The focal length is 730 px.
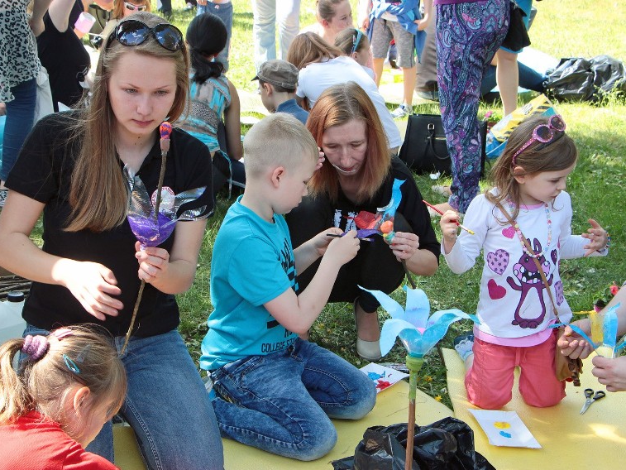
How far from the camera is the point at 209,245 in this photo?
402cm

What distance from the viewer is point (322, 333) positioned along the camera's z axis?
3.26m

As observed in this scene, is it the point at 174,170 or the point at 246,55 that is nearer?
the point at 174,170

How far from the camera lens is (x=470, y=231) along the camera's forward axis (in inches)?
103

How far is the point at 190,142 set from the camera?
2.35 meters

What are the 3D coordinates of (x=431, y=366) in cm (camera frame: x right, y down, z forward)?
(50, 55, 308)

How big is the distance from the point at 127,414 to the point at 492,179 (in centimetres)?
158

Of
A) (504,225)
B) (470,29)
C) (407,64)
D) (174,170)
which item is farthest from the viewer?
(407,64)

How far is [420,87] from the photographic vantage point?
719 cm

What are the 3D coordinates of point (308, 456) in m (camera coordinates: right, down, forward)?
(-0.01, 0.72, 2.40)

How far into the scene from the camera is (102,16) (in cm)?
827

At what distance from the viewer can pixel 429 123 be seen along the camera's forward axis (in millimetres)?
5152

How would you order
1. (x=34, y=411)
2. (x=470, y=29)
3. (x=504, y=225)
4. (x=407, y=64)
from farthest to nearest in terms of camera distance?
(x=407, y=64) → (x=470, y=29) → (x=504, y=225) → (x=34, y=411)

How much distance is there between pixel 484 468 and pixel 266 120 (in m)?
1.32

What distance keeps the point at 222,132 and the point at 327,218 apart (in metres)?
1.83

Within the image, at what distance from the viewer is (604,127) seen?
6146 millimetres

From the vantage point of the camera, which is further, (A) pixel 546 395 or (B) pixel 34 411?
(A) pixel 546 395

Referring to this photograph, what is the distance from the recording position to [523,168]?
2669 millimetres

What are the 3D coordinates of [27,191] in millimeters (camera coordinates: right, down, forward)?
(-828, -126, 2130)

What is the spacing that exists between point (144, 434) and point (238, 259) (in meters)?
0.61

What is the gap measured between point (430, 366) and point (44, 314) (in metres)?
1.60

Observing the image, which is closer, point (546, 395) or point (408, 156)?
point (546, 395)

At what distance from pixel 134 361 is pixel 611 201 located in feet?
11.5
